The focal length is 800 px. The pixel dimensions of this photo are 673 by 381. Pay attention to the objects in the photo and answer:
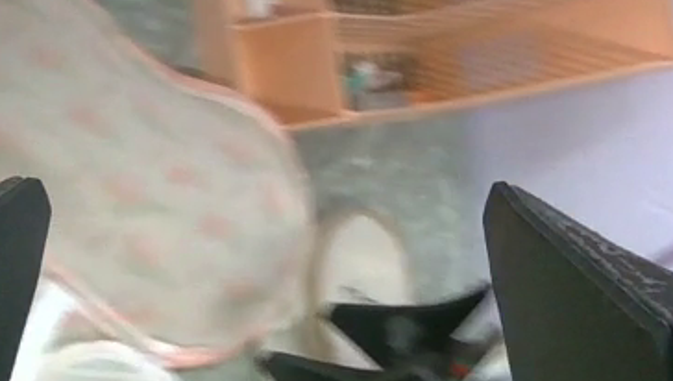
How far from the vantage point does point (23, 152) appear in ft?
1.52

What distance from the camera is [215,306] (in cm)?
57.2

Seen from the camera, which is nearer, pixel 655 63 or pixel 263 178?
pixel 263 178

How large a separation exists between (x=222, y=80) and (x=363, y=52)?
0.21m

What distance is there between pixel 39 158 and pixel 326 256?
27.1 centimetres

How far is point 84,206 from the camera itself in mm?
493

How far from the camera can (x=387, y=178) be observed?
80.8cm

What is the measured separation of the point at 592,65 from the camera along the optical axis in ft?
2.43

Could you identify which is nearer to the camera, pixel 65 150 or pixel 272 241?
pixel 65 150

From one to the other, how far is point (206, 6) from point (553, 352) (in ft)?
1.77

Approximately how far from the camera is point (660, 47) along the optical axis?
27.88 inches

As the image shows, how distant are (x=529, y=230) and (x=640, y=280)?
0.03m

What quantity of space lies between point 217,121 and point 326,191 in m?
0.18

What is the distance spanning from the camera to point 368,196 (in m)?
0.78

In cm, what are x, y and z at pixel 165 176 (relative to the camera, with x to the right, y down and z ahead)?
(-11.4, -1.0, 53.0)

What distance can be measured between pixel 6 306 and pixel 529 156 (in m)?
0.86

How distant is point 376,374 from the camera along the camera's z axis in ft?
1.52

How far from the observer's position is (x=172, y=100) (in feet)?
1.83

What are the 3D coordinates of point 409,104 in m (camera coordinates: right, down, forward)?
(0.075, -0.090, 0.826)

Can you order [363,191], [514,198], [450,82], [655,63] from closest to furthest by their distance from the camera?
1. [514,198]
2. [655,63]
3. [363,191]
4. [450,82]

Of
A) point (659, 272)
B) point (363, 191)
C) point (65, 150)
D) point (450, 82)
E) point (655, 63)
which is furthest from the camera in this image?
point (450, 82)

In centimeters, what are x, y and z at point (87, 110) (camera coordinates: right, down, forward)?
(-15.6, -5.1, 49.2)
